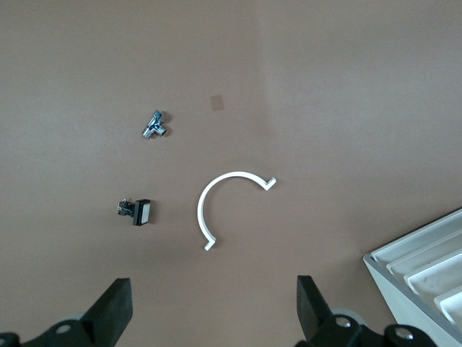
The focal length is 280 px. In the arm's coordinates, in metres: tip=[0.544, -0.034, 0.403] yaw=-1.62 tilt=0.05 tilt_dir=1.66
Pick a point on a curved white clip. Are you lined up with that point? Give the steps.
Curved white clip: pixel (238, 173)
Where the gripper would land: (238, 188)
Gap right in the picture: about 0.000 m
Gap up in the picture: about 0.029 m
Picture right, in the arm's axes = (cos(yaw), sin(yaw)) = (cos(-1.62), sin(-1.62)) = (-0.049, -0.999)
Picture up, in the arm's axes = (-sin(yaw), cos(yaw)) = (0.999, -0.049)
Move = gap right * picture right + gap up * picture up = 0.000 * (-0.049, -0.999) + 0.029 * (0.999, -0.049) = (0.029, -0.001) m
Goal = tip + move = (0.544, -0.034) + (0.029, -0.001) = (0.573, -0.035) m
Length of the move = sqrt(0.029^2 + (-0.001)^2) = 0.029 m
Lined up (within 0.02 m)? 0.029 >= 0.02, so no
